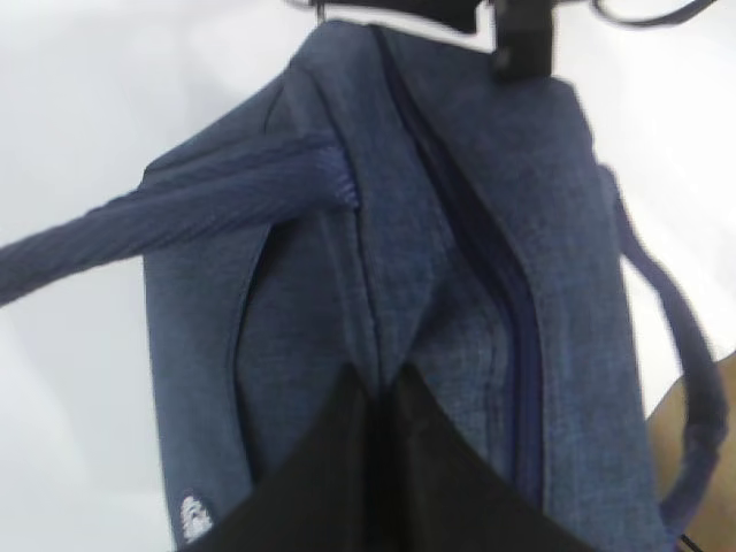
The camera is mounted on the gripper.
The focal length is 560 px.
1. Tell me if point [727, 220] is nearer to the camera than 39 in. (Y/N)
Y
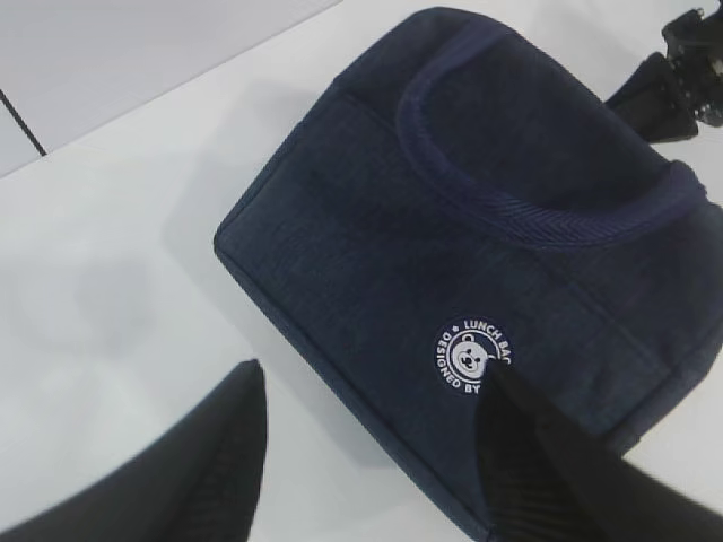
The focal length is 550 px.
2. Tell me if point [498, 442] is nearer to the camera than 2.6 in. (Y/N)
N
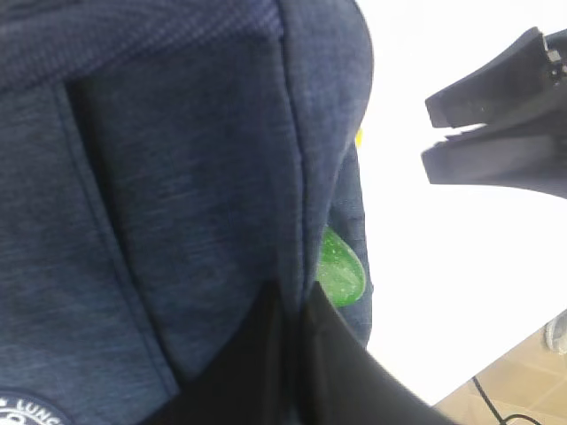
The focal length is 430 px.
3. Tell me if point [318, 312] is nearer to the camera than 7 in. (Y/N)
Y
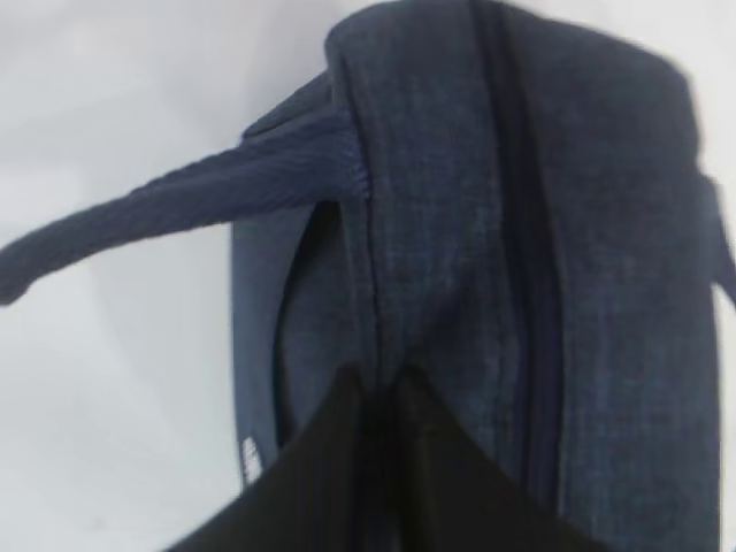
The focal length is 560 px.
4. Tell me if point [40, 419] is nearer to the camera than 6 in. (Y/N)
N
